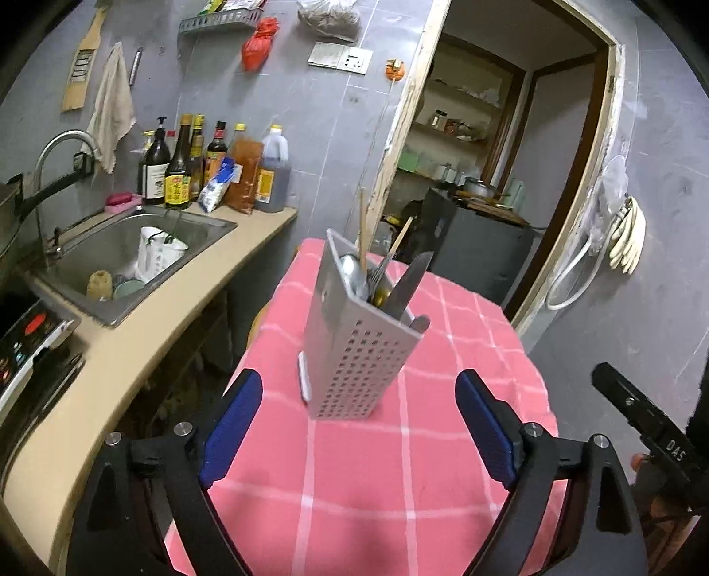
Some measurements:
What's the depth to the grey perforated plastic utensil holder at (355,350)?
21 cm
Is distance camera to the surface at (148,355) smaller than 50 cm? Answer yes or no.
yes
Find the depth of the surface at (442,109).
158 cm
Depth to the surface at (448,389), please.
35 cm
